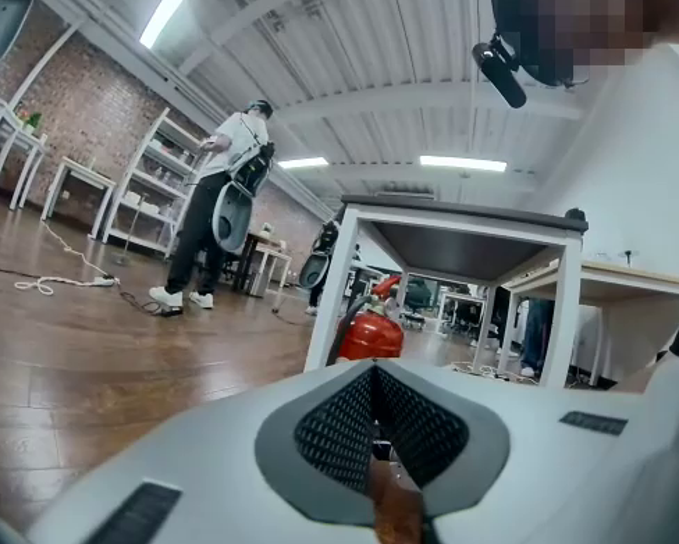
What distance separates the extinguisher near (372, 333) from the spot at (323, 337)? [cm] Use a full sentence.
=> Measured in 3D, the distance from the extinguisher near (372, 333) to the spot at (323, 337) is 36.7 centimetres.
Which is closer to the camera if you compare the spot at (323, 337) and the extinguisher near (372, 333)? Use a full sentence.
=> Comparing the spot at (323, 337) with the extinguisher near (372, 333), the nearer to the camera is the extinguisher near (372, 333).
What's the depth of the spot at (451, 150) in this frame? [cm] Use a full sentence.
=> Measured from the camera, the spot at (451, 150) is 285.6 centimetres away.
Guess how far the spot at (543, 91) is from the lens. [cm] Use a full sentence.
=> From the viewpoint of this photo, the spot at (543, 91) is 113.8 centimetres away.
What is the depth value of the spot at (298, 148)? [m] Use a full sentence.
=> The estimated depth of the spot at (298, 148) from the camera is 3.999 metres.
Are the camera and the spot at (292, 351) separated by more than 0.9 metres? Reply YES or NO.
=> YES.
